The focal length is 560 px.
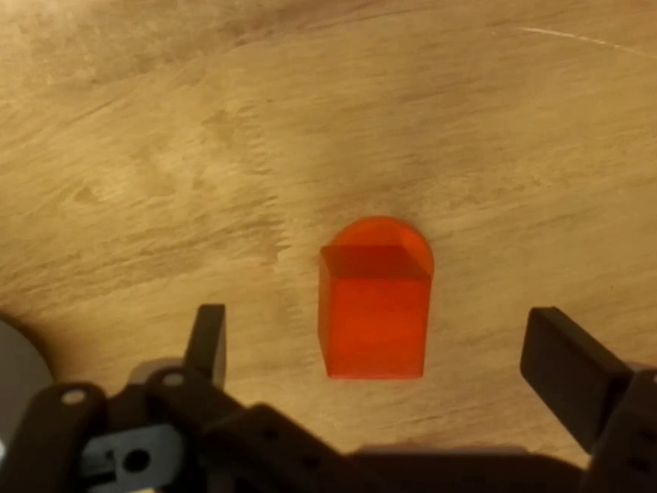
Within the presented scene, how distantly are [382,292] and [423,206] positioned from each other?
2.44 inches

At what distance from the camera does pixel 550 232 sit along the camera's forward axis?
218 millimetres

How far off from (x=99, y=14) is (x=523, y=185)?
6.23 inches

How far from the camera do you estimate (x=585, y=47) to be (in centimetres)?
20.1

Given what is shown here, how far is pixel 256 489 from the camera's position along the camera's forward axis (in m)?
0.084

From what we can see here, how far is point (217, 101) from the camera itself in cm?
19.0

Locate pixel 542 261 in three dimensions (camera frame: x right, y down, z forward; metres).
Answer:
(0.080, 0.006, 0.221)

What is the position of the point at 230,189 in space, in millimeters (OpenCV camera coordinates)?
(-36, -20, 199)

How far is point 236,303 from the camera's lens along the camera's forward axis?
0.210 m

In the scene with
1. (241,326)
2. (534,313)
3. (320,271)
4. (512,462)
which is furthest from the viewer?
(241,326)

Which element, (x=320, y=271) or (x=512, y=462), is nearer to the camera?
(x=512, y=462)

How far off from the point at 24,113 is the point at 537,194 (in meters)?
0.184

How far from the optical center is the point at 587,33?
7.86 inches

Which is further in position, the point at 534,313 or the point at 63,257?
the point at 63,257

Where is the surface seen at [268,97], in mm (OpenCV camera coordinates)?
(-21, -51, 192)

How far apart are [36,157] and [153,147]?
4.1cm

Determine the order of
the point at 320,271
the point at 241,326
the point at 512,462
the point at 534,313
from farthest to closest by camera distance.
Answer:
the point at 241,326, the point at 320,271, the point at 534,313, the point at 512,462

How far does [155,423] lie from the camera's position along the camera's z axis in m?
0.107

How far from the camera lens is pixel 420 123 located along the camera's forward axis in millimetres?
201

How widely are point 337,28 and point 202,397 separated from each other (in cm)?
13.4

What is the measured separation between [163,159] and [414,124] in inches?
3.52

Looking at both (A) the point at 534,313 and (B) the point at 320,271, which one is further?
(B) the point at 320,271

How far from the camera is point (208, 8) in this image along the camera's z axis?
182 mm
